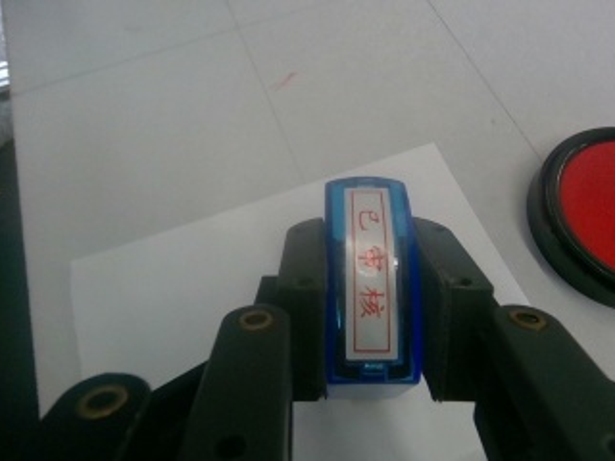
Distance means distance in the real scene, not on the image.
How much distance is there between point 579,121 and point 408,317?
0.142 m

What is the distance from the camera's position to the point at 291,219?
159 mm

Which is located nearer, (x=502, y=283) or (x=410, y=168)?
(x=502, y=283)

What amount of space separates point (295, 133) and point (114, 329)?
0.101m

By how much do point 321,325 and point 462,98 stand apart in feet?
0.464

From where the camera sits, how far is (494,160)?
0.164 m

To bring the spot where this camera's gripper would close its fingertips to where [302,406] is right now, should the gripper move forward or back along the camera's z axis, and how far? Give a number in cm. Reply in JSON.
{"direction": "forward", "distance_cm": 2.1}

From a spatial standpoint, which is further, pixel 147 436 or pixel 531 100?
pixel 531 100

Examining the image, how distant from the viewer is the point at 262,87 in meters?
0.186

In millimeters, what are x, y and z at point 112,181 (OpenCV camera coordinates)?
(-78, -20, 172)

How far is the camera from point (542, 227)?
143mm

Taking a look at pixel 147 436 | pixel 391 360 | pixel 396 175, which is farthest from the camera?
pixel 396 175

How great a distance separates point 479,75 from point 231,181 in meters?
0.118

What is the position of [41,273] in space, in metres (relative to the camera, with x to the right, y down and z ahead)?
(-0.098, 0.016, 0.158)

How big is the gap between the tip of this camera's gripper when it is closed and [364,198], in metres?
0.023

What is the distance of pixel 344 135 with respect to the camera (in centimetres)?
17.3

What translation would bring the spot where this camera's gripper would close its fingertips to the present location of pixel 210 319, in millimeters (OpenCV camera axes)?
(-48, 25, 34)

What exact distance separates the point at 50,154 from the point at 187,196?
0.210ft

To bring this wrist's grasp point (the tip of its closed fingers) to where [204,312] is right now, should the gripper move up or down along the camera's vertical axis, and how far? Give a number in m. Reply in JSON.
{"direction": "down", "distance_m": 0.022}

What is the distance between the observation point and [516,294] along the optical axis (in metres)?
0.141

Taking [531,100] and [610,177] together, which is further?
[531,100]

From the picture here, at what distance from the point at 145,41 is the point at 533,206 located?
187 millimetres

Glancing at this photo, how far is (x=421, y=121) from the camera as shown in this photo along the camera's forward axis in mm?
173

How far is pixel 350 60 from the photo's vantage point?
0.189 metres

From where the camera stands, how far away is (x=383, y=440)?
0.127m

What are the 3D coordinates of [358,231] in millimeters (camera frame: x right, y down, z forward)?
(11, 0, 90)

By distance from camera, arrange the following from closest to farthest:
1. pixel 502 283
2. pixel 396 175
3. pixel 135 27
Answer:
pixel 502 283 < pixel 396 175 < pixel 135 27
